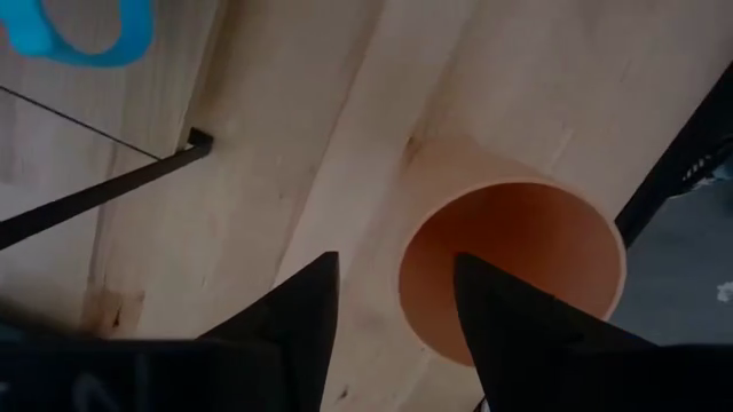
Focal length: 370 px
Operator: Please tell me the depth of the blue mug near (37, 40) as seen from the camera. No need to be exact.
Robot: 12 cm
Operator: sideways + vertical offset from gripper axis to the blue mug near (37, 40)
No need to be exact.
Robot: 12 cm left and 7 cm up
